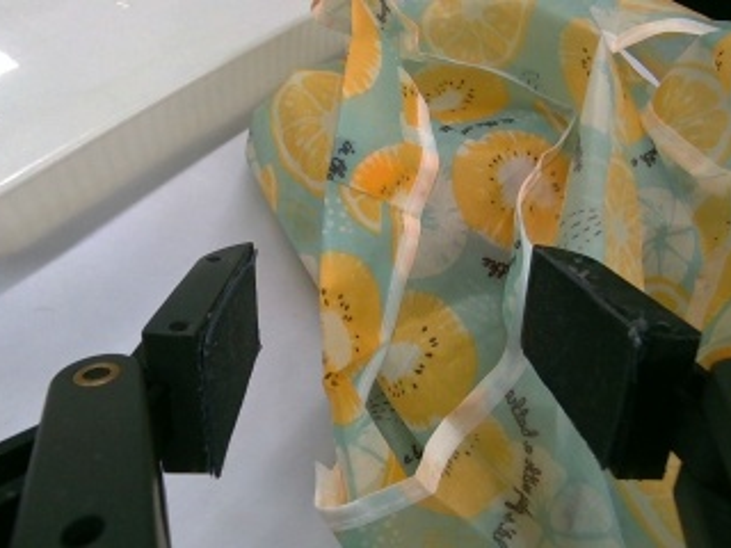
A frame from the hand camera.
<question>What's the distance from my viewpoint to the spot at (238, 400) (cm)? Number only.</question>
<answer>8.9</answer>
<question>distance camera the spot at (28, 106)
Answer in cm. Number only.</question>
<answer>22.5</answer>
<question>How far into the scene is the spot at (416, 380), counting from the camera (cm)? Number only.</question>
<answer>16.2</answer>
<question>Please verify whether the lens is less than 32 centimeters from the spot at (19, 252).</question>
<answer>Yes.</answer>
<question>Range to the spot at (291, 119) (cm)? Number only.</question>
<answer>18.6</answer>
